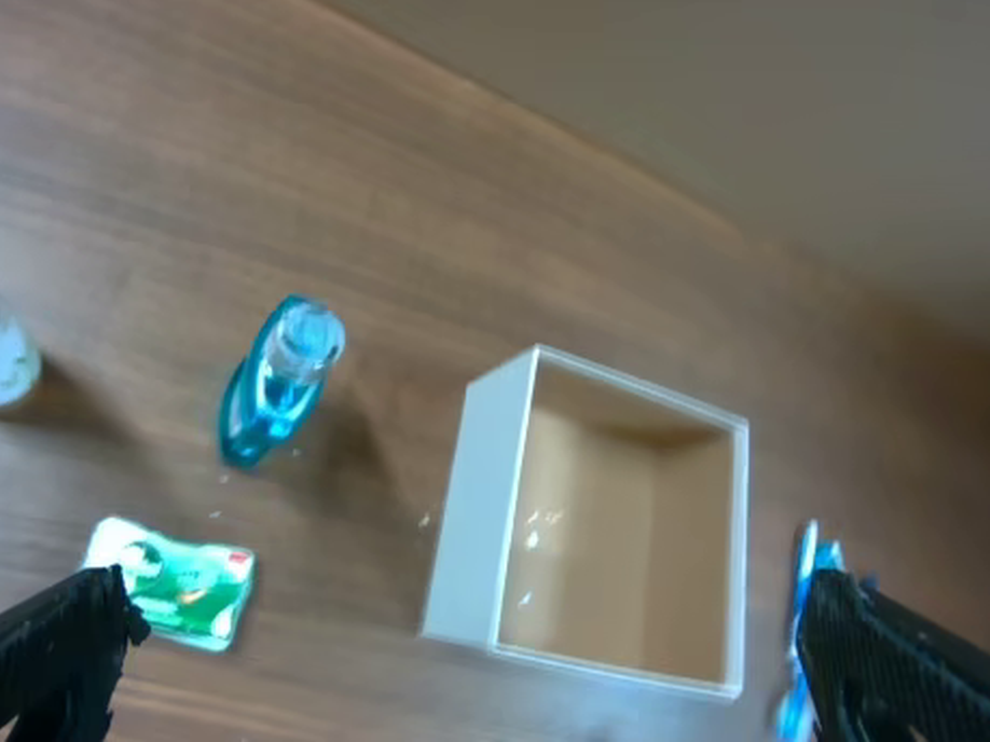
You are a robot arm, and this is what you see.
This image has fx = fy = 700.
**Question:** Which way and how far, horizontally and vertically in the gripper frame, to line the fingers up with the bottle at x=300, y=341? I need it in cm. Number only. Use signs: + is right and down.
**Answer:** (-7.4, 6.0)

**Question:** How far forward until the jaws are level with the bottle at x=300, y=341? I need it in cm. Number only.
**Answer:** 21.2

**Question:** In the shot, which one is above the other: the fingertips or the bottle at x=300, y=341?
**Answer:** the bottle at x=300, y=341

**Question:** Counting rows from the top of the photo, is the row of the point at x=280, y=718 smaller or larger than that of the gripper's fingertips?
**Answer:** larger

